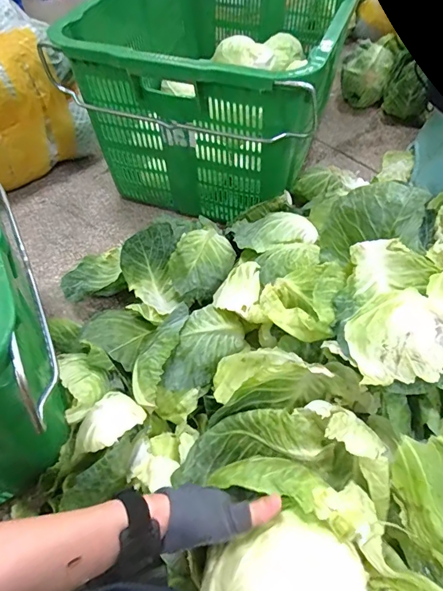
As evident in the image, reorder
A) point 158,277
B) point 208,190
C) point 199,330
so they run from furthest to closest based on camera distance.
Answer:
point 208,190
point 158,277
point 199,330

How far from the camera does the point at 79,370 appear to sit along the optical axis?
23.42 inches

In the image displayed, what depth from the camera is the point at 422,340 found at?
408 mm

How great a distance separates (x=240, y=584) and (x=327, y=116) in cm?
114.8

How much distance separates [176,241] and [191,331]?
0.757 feet

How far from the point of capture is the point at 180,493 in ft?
1.327

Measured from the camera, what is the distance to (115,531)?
1.132ft

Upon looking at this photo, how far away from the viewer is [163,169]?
2.852 feet

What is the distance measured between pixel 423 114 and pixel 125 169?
0.797 meters

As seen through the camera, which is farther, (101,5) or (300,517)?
(101,5)

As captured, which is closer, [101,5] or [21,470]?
[21,470]

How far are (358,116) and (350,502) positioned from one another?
1086mm

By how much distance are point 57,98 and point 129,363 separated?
66.3 centimetres

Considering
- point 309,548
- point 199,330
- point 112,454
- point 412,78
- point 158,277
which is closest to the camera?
point 309,548

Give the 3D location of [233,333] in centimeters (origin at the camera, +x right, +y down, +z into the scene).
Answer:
(1.7, 5.3, 58.6)

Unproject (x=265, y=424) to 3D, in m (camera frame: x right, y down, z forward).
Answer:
(0.052, 0.153, 0.495)

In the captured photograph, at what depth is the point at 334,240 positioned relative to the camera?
0.551 m

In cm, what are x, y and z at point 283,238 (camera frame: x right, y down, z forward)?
(9.9, -9.1, 66.6)

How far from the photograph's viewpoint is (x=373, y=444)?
1.404 ft

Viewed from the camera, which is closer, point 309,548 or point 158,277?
point 309,548

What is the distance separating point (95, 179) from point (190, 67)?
48.7 centimetres

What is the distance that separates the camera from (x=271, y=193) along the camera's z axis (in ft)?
2.694

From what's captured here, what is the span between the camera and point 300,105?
0.693 meters
